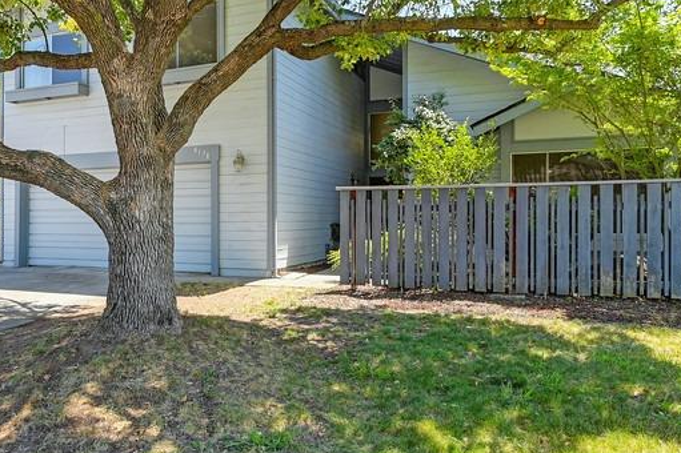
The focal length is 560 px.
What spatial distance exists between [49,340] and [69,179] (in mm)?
1524

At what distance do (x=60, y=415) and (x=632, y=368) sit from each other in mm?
4337

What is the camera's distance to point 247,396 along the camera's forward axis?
13.0ft

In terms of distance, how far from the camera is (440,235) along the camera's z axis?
26.7 ft

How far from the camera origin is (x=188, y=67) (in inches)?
429

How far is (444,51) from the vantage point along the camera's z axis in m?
12.2

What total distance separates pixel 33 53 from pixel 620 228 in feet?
24.9

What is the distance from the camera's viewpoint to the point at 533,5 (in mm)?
6235

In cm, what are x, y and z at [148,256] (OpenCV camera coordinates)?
(-178, 27, 495)

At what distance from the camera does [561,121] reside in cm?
1201

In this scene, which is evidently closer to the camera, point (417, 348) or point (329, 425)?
point (329, 425)

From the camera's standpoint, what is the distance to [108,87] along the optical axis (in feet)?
16.3

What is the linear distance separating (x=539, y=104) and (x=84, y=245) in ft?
32.0

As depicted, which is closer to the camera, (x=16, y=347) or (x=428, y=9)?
(x=16, y=347)

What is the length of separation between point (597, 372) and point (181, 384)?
3247 mm

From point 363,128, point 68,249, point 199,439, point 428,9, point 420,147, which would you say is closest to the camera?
point 199,439

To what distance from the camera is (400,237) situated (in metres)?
8.35

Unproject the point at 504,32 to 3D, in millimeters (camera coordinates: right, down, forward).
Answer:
(1980, -2403, 7040)

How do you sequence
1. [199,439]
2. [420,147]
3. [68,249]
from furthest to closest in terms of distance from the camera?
[68,249], [420,147], [199,439]

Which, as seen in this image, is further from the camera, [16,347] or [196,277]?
[196,277]

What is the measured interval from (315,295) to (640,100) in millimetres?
5484

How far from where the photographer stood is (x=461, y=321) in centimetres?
635

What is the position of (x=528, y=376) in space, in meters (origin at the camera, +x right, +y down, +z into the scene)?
(1.42, 1.16, 4.47)
